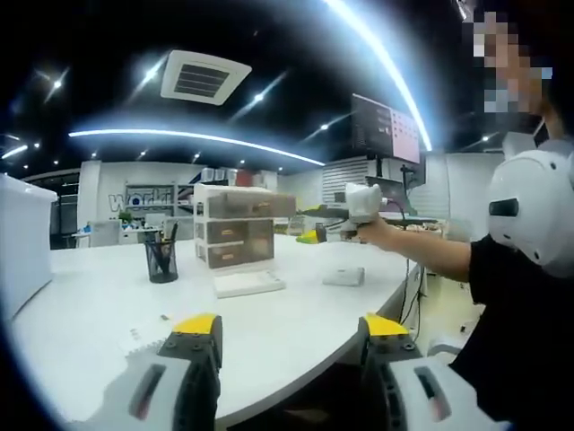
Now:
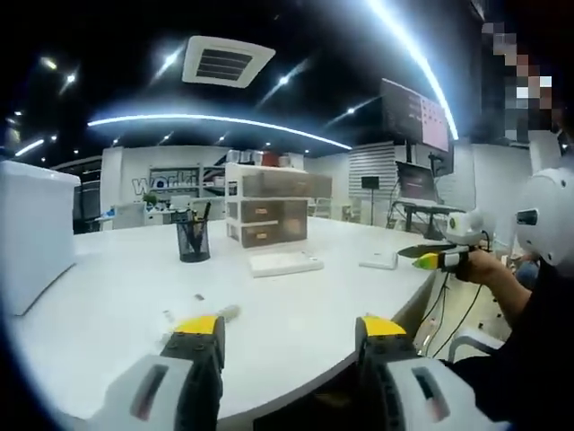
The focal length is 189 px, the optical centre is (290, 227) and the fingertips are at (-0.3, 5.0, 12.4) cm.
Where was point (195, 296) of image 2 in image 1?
[160, 316]
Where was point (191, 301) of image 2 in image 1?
[157, 321]
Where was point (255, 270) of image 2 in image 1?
[219, 291]
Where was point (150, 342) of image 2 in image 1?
[119, 359]
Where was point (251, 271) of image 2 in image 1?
[215, 292]
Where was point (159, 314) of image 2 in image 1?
[126, 333]
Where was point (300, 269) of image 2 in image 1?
[262, 290]
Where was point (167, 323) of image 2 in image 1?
[133, 341]
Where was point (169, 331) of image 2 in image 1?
[134, 348]
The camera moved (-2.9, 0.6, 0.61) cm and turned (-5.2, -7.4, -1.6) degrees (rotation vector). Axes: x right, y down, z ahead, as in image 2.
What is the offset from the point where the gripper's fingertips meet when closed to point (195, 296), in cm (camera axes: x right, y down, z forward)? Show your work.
Same point in image 1: (160, 316)
Lens distortion: too large to triangulate
Depth by eye ≈ 22.9 cm
Right of the camera ≈ -13.5 cm
Down from the camera ≈ 9.8 cm
From the fingertips = (right, down, depth) − fingertips = (-13.5, 9.8, 22.9) − (-0.3, 5.0, 12.4) = (-13.2, 4.8, 10.5) cm
Between the fingers? no
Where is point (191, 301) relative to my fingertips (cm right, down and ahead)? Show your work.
Same point in image 1: (157, 321)
Lens distortion: too large to triangulate
Depth by eye ≈ 22.0 cm
Right of the camera ≈ -13.6 cm
Down from the camera ≈ 10.1 cm
From the fingertips = (right, down, depth) − fingertips = (-13.6, 10.1, 22.0) − (-0.3, 5.0, 12.4) = (-13.3, 5.1, 9.6) cm
Between the fingers? no
